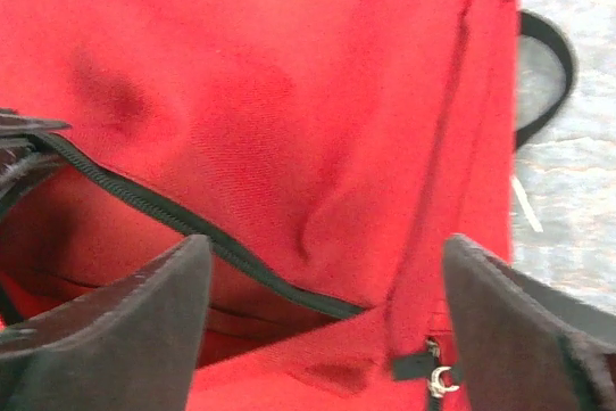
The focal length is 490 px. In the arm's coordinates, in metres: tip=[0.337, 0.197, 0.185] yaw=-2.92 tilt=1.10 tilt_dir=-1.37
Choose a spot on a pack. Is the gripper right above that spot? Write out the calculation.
Pack: pixel (268, 56)
Spot straight below the gripper: (324, 258)
Offset right in the image ≈ -0.027 m
Offset up in the image ≈ 0.097 m
Image right, in the arm's axes = (cos(yaw), sin(yaw)) = (cos(-2.92), sin(-2.92)) = (-0.976, -0.220)
Image up, in the arm's axes = (-sin(yaw), cos(yaw)) = (0.220, -0.976)
Move = offset right * image right + offset up * image up = -0.027 * (-0.976, -0.220) + 0.097 * (0.220, -0.976) = (0.048, -0.089) m
Goal = tip + move = (0.337, 0.197) + (0.048, -0.089) = (0.385, 0.108) m
Length of the move = sqrt(0.048^2 + (-0.089)^2) = 0.101 m
Lined up (within 0.02 m)? 0.101 >= 0.02, so no
